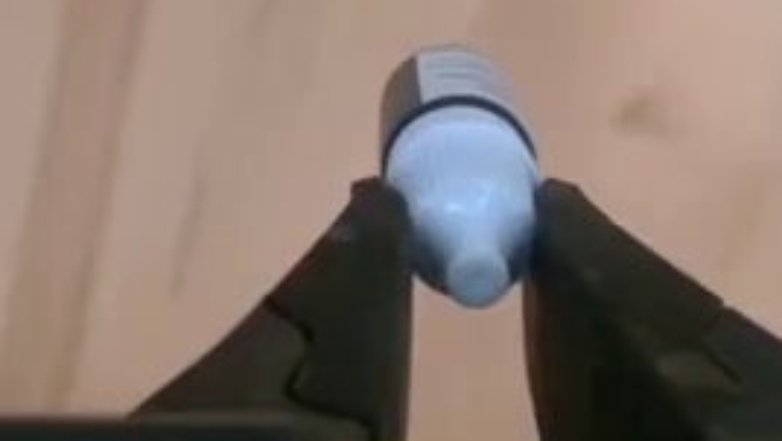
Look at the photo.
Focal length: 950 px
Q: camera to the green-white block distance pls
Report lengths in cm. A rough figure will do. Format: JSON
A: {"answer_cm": null}
Q: Locate a small bottle with one point. Format: JSON
A: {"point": [459, 179]}
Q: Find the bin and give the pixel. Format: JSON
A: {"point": null}
